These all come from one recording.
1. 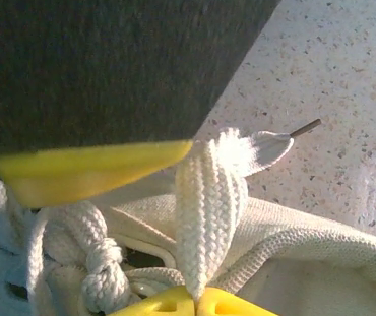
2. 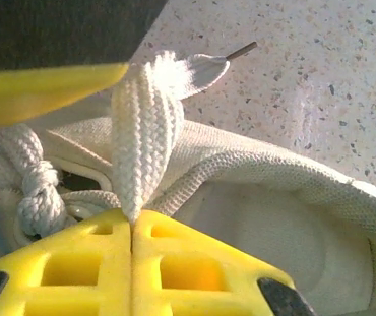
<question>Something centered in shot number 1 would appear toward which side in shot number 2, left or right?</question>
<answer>left</answer>
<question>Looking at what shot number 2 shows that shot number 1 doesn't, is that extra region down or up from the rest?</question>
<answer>down</answer>
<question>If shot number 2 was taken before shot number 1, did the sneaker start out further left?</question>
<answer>yes</answer>
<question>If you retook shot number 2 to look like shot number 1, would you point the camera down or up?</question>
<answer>up</answer>
